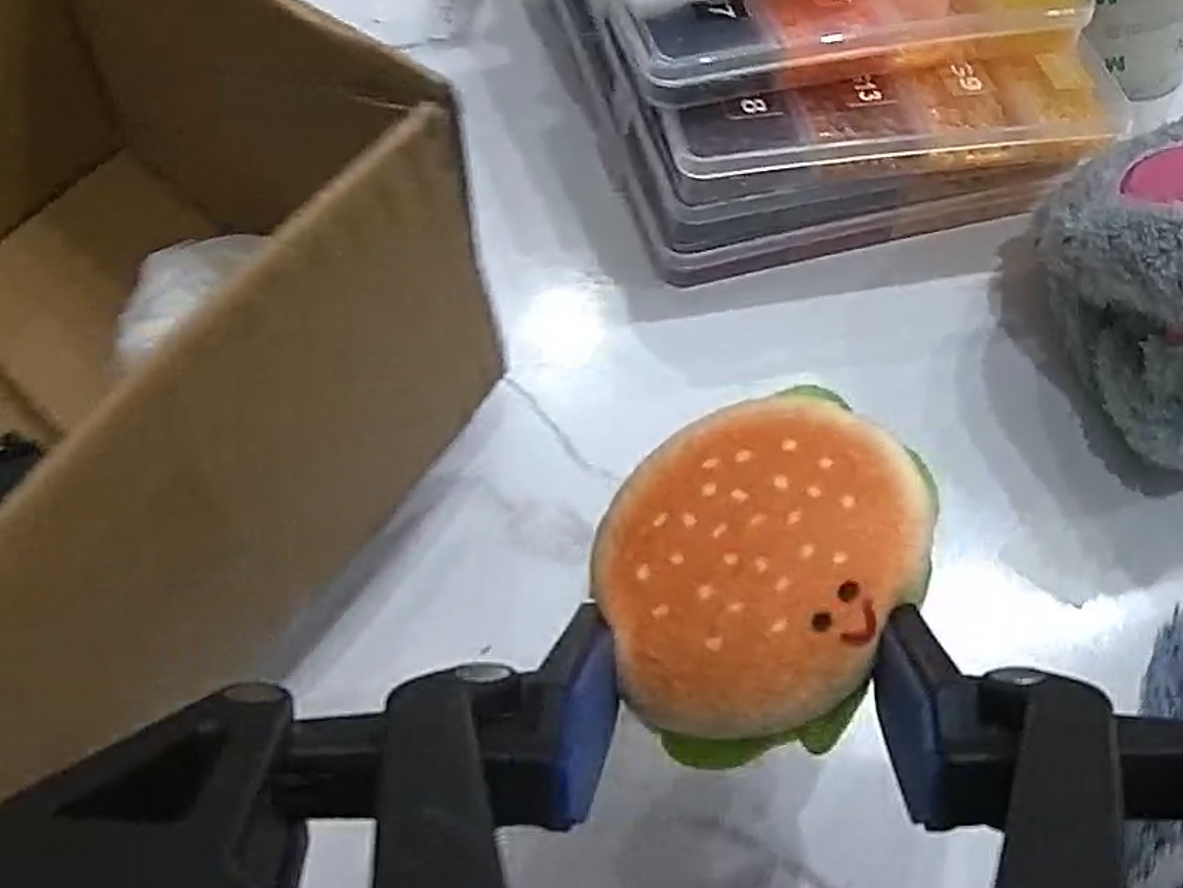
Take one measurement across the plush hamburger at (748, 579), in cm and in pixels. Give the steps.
Physical span ≈ 5.6 cm
Opposite edges: (659, 733), (847, 409)
Span in pixels = √((847 - 659)² + (733 - 409)²) = 375 px
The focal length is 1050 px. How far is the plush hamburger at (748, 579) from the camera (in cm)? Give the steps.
Depth = focal length · physical span / span in pixels = 1050 · 5.6 / 375 = 15.7 cm
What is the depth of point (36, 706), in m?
0.129
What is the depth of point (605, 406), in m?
0.251
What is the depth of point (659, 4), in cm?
23.6
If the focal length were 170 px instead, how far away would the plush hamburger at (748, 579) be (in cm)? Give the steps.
Depth = focal length · physical span / span in pixels = 170 · 5.6 / 375 = 2.5 cm
